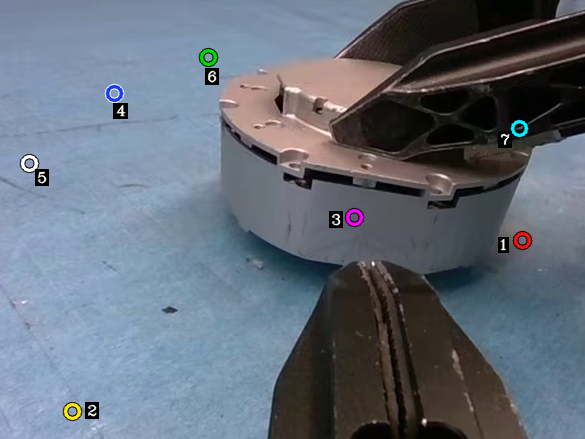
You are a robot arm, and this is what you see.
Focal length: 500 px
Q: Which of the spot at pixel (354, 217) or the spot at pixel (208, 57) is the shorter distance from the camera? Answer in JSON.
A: {"value": "spot at pixel (354, 217)"}
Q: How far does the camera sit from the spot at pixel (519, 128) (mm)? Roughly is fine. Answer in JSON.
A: {"value_mm": 115}
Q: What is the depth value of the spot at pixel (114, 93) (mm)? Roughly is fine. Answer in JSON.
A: {"value_mm": 257}
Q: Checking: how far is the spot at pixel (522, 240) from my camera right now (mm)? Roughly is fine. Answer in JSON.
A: {"value_mm": 169}
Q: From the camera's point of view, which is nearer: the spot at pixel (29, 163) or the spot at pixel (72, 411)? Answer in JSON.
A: {"value": "spot at pixel (72, 411)"}
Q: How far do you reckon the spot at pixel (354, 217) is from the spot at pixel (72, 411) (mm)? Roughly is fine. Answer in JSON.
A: {"value_mm": 77}
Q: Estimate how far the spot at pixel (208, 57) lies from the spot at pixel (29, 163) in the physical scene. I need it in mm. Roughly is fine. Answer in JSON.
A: {"value_mm": 157}
